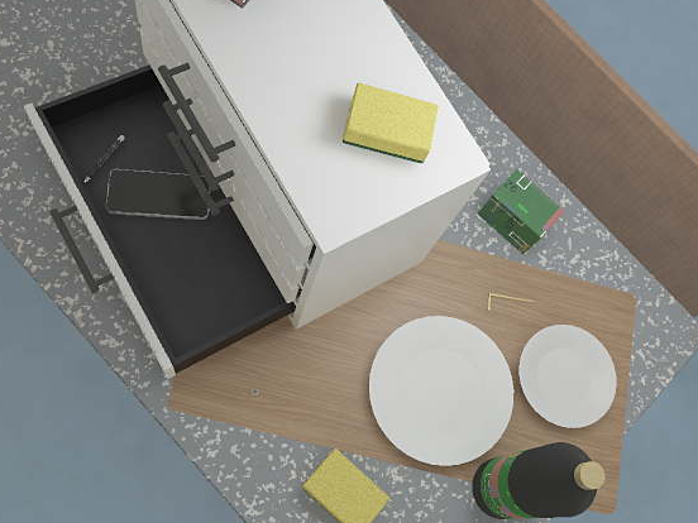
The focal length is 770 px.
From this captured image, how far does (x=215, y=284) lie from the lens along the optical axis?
116.0cm

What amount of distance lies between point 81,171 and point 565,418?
0.826 metres

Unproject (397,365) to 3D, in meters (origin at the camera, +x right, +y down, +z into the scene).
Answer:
(0.074, 0.158, 1.171)

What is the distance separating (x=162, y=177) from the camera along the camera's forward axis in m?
1.192

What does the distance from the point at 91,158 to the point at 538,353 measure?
75.0cm

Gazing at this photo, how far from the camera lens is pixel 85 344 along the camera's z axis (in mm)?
1920

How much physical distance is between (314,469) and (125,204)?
1.569 feet

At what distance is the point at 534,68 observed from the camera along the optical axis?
4.645 feet

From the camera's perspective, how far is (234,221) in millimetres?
1196

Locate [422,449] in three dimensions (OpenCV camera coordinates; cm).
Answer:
(10.9, 27.5, 113.1)

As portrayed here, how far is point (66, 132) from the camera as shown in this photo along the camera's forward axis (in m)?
1.201

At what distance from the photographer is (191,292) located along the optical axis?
1151mm

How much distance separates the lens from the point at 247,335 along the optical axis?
3.737 ft

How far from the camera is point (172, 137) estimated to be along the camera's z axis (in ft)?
3.585

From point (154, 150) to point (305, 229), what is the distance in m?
0.435

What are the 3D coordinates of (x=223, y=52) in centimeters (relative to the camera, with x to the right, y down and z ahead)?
(-14.5, -24.2, 90.6)

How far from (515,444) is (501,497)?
15.9 cm
